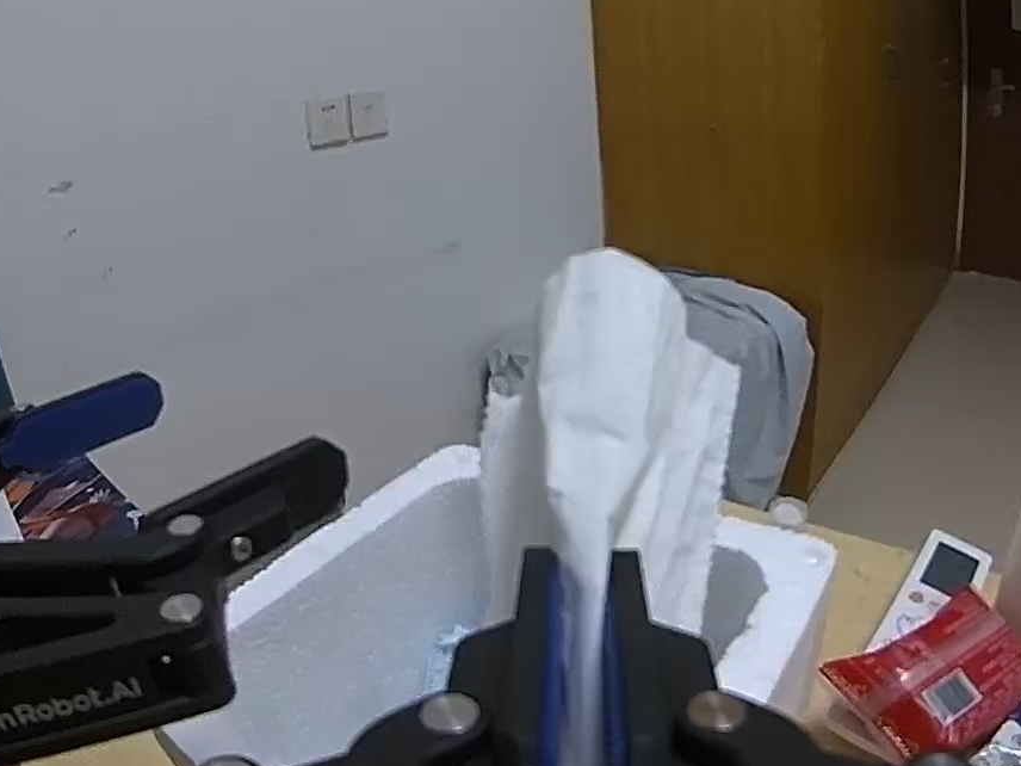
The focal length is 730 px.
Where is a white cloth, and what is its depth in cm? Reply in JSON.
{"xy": [606, 455], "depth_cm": 13.1}
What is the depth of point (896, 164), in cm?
207.7
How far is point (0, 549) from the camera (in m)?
0.11
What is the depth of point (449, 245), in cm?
145.0
